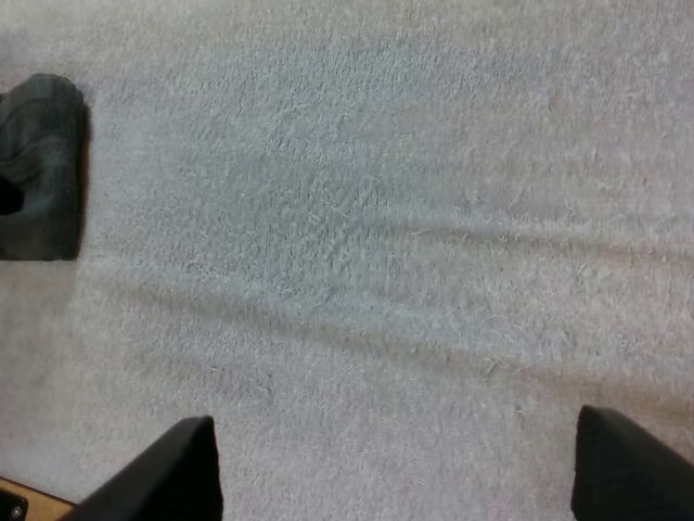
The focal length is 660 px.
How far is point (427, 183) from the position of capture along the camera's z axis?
0.393 meters

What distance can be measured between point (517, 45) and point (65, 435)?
403mm

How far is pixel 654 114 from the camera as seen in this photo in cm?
34.6

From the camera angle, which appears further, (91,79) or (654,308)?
(91,79)

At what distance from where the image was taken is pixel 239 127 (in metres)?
0.467

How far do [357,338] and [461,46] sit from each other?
0.187m

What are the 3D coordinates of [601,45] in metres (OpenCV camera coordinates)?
(0.135, -0.124, 0.365)

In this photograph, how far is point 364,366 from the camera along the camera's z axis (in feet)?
1.275

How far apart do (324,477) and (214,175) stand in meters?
0.221

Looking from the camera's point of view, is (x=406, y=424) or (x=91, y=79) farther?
(x=91, y=79)

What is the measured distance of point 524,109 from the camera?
376 mm

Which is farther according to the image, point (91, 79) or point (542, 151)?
point (91, 79)

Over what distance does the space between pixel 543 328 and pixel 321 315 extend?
0.134 m

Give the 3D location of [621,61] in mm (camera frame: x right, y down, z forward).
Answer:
(144, -113, 358)

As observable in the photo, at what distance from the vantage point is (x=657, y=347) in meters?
0.324

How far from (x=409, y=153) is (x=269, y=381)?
0.166m

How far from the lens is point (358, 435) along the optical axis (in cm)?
38.2

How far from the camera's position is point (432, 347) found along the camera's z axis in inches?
14.68

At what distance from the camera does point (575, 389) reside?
336 millimetres

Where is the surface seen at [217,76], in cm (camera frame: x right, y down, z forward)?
(-10.1, -14.2, 48.5)

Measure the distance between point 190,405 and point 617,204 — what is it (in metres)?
0.289
